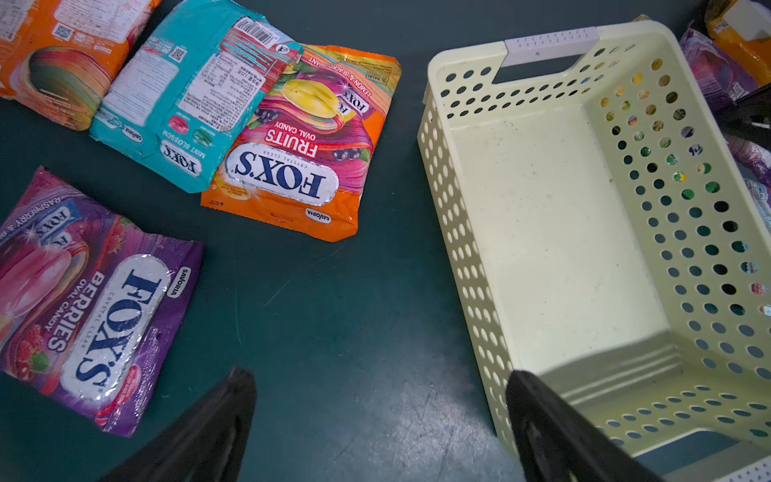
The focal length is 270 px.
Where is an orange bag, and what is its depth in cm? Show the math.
Pixel: (290, 176)
Edges: (276, 225), (326, 46)
Size in the image = sqrt((326 - 276)^2 + (225 - 46)^2) = 186 px
Physical size: about 17.2 cm
Distance from the camera = focal length * physical size / size in the image = 270 * 17.2 / 186 = 25.0 cm
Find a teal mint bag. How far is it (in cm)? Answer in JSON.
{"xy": [180, 103], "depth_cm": 22.8}
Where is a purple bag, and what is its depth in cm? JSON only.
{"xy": [97, 282], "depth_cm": 19.2}
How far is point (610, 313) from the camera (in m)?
0.244
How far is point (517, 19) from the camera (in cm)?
30.3
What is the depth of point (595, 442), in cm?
6.3
